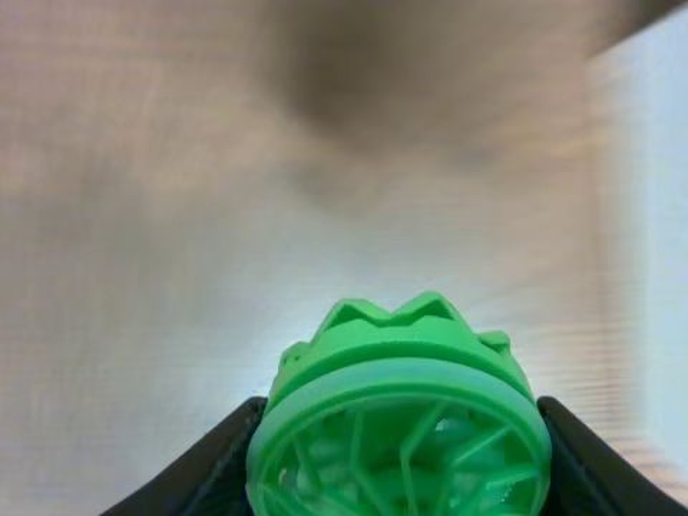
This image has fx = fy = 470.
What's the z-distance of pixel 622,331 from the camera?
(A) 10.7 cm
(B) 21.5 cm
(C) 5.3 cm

(B)

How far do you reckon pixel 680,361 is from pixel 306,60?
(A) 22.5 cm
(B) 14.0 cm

(A)

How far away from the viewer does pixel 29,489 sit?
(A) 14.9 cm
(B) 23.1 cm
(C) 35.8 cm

(B)

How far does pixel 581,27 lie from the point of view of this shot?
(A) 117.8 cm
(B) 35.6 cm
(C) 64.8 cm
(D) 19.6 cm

(D)

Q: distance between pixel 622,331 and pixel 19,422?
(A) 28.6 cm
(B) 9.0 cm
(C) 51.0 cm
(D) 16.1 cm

(A)

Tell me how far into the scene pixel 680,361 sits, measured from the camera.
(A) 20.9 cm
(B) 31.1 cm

(A)

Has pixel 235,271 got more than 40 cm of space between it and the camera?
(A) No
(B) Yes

(A)

